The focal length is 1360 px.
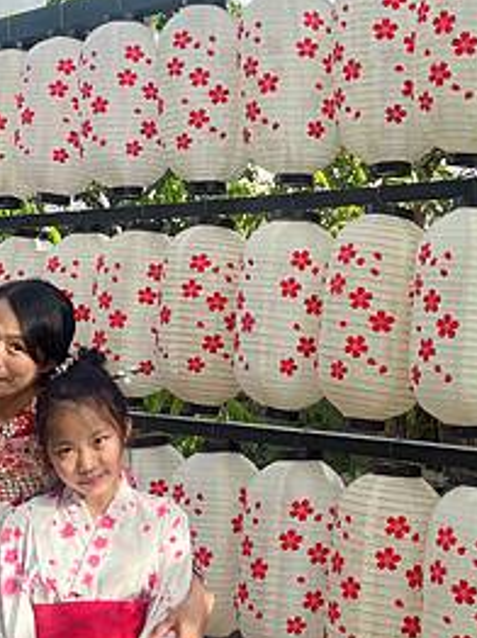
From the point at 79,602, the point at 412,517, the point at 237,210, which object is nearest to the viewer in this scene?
the point at 79,602

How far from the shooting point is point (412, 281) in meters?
3.04

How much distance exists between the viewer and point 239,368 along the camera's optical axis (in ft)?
11.2

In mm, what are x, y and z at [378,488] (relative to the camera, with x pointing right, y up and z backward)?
(316, -381, -3094)

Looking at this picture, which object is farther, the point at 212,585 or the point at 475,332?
the point at 212,585

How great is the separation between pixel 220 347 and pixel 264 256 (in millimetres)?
348

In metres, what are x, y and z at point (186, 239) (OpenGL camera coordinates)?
(-0.14, 0.21, -3.65)

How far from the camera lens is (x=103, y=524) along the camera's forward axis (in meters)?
2.61

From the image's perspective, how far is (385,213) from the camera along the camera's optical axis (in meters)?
3.15

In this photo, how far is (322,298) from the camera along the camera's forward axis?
3255mm

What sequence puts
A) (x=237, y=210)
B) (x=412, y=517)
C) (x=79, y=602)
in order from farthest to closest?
(x=237, y=210) > (x=412, y=517) > (x=79, y=602)

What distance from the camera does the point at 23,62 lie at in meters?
4.47

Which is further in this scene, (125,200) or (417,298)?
(125,200)

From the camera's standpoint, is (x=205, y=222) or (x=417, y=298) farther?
(x=205, y=222)

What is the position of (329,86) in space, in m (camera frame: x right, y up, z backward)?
(0.23, 0.58, -3.37)

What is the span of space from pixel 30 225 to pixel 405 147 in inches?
66.3

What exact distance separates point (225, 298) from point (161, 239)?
1.33 ft

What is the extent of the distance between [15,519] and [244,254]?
1.13 m

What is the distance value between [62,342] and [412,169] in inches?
40.4

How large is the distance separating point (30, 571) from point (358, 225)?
3.67ft

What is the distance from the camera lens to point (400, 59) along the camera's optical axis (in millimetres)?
3101

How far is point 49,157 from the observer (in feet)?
13.8

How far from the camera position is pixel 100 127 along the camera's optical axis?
13.1 feet
